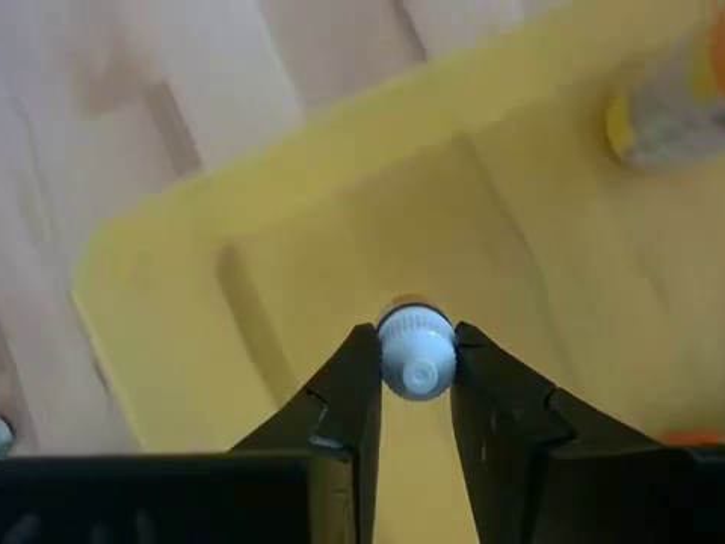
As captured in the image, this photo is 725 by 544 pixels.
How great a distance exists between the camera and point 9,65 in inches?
8.00

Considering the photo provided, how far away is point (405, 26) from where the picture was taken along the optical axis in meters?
0.181

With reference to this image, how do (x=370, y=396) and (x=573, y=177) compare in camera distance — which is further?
(x=573, y=177)

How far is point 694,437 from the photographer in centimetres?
17.3

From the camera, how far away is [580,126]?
17.5 cm

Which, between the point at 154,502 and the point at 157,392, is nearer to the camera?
the point at 154,502

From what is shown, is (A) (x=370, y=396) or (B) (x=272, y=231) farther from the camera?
(B) (x=272, y=231)

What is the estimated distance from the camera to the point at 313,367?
19.3 cm

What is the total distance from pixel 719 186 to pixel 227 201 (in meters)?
0.181

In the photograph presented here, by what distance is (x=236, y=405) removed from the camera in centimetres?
19.8

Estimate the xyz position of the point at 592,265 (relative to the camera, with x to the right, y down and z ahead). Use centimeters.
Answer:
(8.4, -0.2, 17.7)

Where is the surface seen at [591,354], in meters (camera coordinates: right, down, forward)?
(0.084, 0.030, 0.179)

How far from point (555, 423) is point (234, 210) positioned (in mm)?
155

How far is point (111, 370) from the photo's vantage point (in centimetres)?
20.4

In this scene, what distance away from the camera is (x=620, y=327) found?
177 millimetres

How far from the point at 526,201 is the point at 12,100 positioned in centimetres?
21.0

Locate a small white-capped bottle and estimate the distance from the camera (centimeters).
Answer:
(416,358), 9.5 centimeters

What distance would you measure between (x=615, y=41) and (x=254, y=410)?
0.193m
